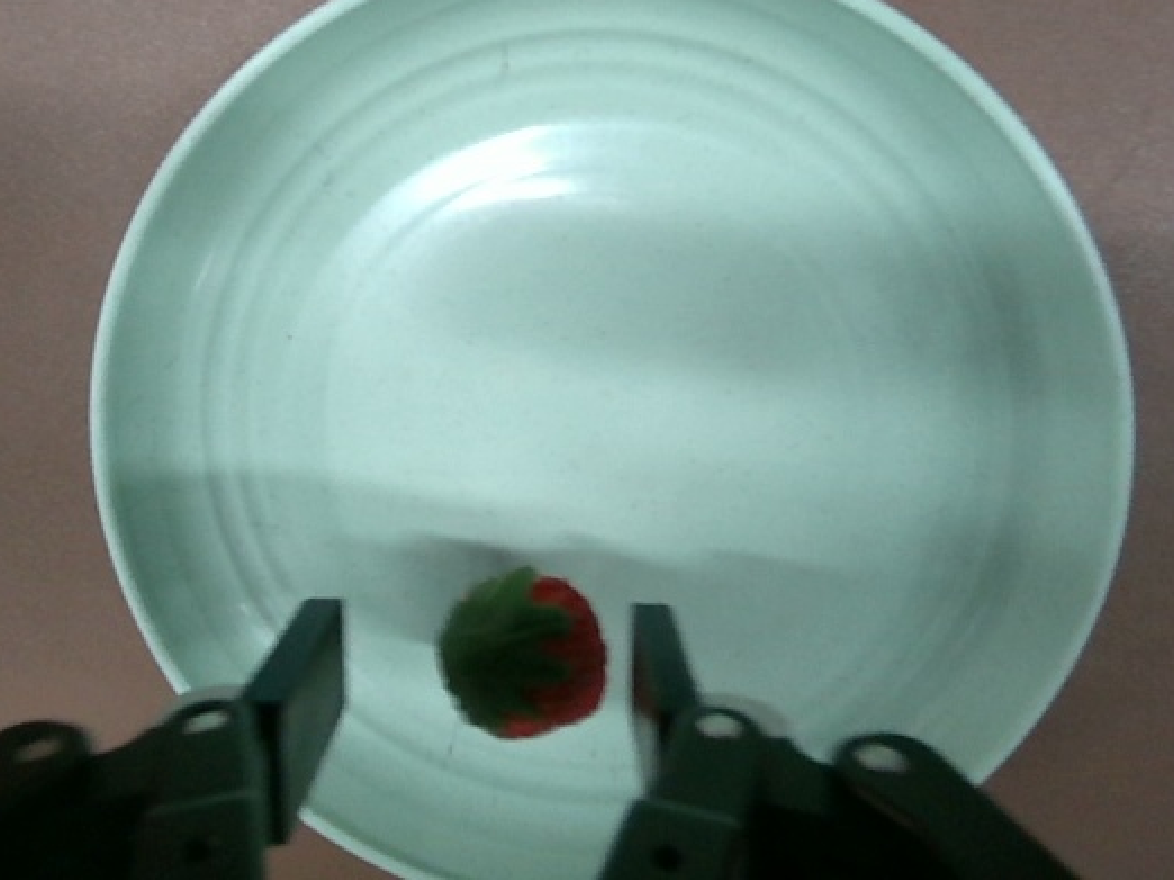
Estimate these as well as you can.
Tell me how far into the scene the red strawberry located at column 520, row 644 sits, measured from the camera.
Around 6.8 inches.
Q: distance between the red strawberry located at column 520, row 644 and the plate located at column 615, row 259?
Around 3.2 inches.
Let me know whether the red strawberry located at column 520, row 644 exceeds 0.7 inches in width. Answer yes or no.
Yes.
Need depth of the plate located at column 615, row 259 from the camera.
Around 7.1 inches.
